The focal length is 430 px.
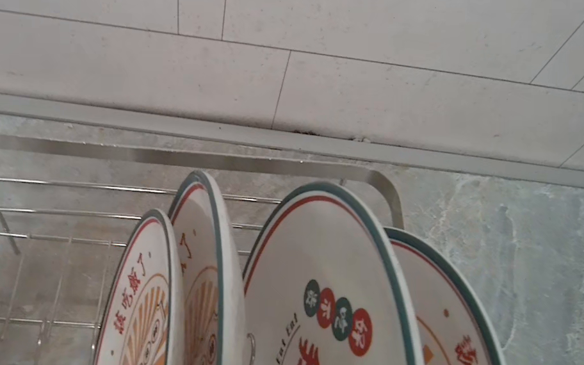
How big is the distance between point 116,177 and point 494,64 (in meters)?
0.34

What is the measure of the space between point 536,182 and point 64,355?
458 millimetres

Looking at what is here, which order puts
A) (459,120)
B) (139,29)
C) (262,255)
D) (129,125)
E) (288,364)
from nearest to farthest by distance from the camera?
(288,364)
(262,255)
(139,29)
(129,125)
(459,120)

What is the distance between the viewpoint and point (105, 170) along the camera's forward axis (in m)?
0.37

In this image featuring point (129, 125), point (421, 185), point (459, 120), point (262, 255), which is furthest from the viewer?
point (459, 120)

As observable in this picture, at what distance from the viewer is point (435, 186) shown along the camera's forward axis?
44.2 cm

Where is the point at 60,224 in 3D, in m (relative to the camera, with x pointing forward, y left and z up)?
(0.333, 0.195, -0.033)

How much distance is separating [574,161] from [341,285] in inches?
16.62

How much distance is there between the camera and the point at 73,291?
0.31 metres

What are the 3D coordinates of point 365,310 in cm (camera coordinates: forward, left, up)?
(17.8, -2.9, -5.0)

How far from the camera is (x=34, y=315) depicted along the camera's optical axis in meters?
0.29

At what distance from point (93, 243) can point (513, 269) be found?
1.200 feet

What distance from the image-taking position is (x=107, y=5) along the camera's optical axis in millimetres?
353

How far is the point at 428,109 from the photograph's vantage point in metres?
0.45

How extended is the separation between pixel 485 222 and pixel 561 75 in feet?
0.43

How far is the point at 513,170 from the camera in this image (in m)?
0.48

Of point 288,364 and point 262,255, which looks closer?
point 288,364

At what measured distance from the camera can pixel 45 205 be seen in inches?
13.35

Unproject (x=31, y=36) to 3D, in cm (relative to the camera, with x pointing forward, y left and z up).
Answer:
(36.8, 23.3, 12.1)

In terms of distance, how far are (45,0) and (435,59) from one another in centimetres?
33.0

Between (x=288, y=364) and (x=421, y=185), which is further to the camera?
(x=421, y=185)

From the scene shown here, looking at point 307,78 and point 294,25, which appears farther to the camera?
point 307,78

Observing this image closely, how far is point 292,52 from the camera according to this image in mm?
397
